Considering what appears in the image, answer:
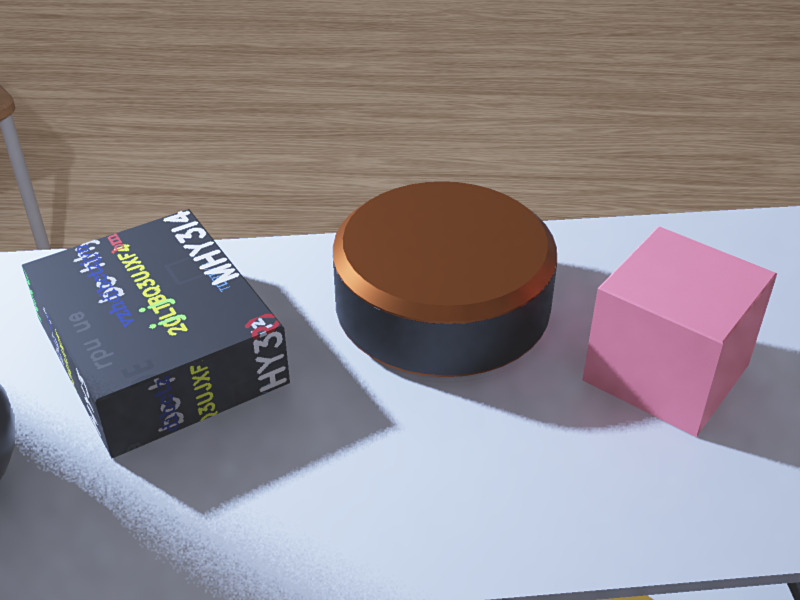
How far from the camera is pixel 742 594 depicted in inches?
21.99

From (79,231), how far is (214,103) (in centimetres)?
66.5

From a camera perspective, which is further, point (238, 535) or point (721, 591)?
point (721, 591)

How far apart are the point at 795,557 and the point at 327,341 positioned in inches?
7.06

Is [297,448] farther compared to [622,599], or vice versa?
[622,599]

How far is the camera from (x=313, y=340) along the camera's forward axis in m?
0.38

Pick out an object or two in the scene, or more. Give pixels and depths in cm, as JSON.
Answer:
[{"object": "can", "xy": [444, 278], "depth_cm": 35.5}, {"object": "cube", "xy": [676, 328], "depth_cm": 32.3}]

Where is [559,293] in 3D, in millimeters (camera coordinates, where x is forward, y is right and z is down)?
(403, 65, -3)

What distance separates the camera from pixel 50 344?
0.38 m

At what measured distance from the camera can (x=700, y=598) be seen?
557 millimetres

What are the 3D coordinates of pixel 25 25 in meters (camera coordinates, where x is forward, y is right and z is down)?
(3.264, -1.233, -0.904)

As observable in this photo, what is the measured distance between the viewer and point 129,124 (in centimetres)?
278.2

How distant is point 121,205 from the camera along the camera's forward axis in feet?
8.14

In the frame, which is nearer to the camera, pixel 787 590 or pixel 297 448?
pixel 297 448

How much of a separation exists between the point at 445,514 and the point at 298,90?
2717 mm

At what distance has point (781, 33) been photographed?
10.532ft

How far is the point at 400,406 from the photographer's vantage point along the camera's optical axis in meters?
0.35

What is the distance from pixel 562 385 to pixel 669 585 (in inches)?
3.41
